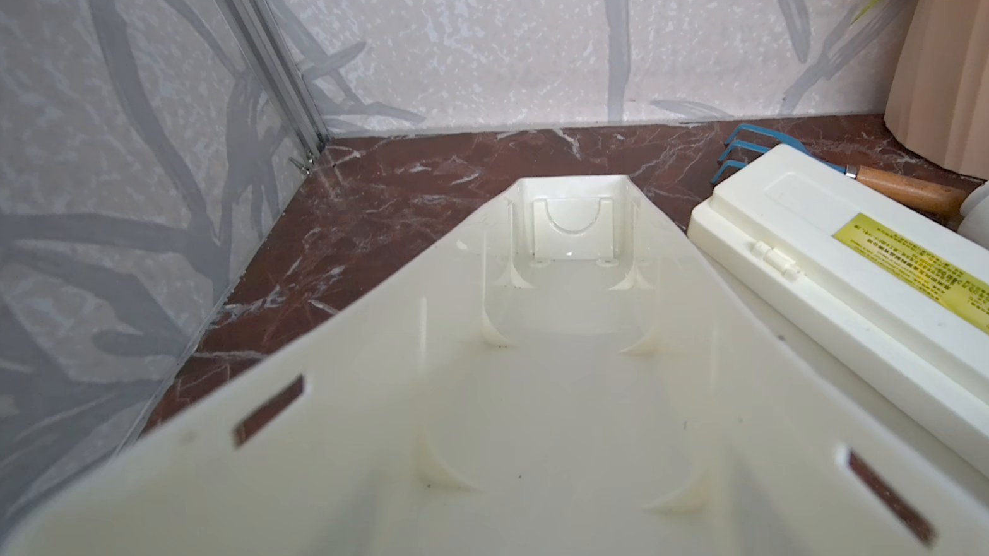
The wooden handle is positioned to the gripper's right.
